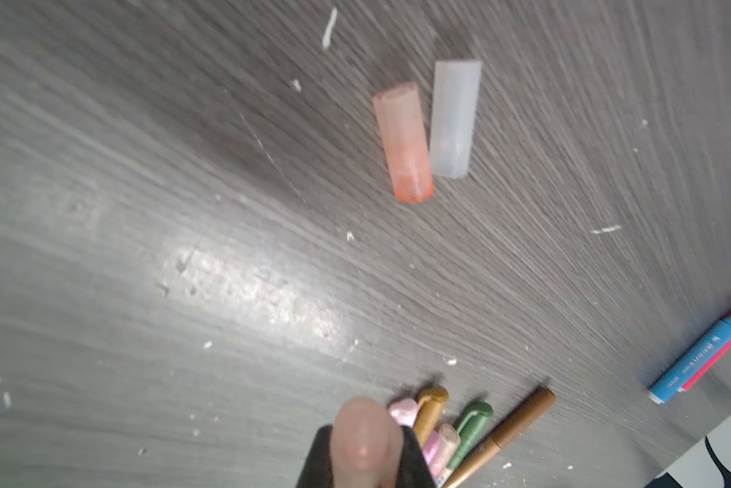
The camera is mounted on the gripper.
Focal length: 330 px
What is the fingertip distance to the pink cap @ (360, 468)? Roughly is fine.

Estimated at 2 cm.

